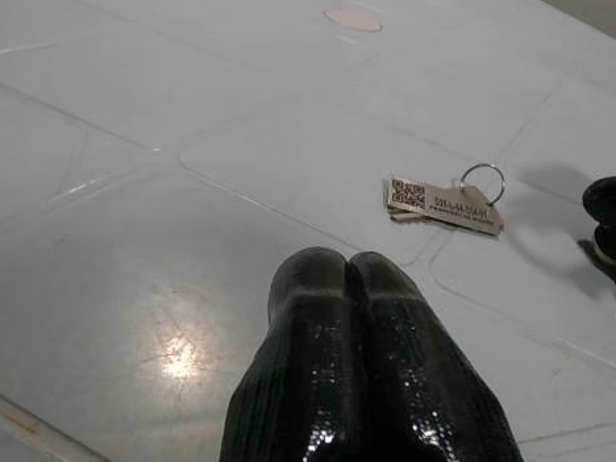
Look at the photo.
Q1. Which of the spot at pixel (x=179, y=194) and the spot at pixel (x=428, y=150) is the camera farther from?
A1. the spot at pixel (x=428, y=150)

Q2. I need to know: is the spot at pixel (x=582, y=66) nearer the camera than the spot at pixel (x=387, y=363) is?
A2. no

Q3. Who is nearer to the camera, the spot at pixel (x=145, y=337) or the spot at pixel (x=462, y=142)?
A3. the spot at pixel (x=145, y=337)

Q4. From this vantage point, how far off is the spot at pixel (x=350, y=234)? (Unit: centimeters)
A4. 20.3 cm

Q5. Find the real distance, not the image one, between the spot at pixel (x=145, y=337) and the spot at pixel (x=387, y=363). (Unit: centimeters)
A5. 9.6 cm

